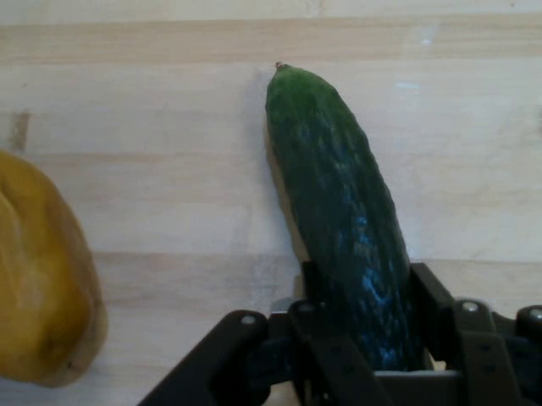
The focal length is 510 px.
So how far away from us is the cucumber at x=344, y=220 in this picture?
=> Roughly 171mm.
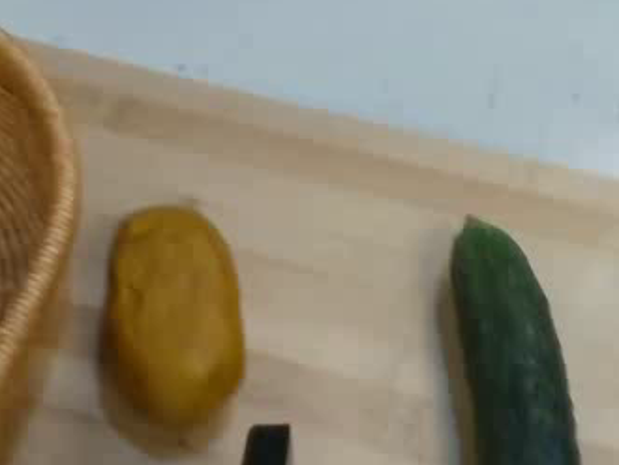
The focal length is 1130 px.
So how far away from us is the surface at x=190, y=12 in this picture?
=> Roughly 627mm.
